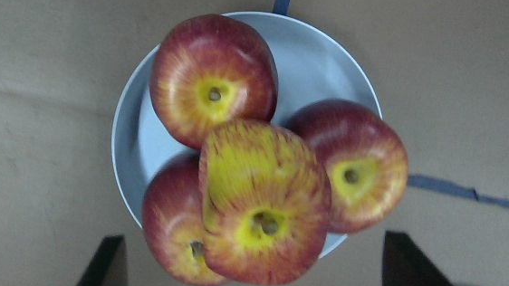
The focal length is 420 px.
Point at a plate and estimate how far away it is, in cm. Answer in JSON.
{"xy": [316, 69], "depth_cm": 28.7}
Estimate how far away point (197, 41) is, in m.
0.221
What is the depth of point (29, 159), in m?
0.304
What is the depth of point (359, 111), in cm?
23.9
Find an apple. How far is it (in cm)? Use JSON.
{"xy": [214, 75], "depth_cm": 22.2}
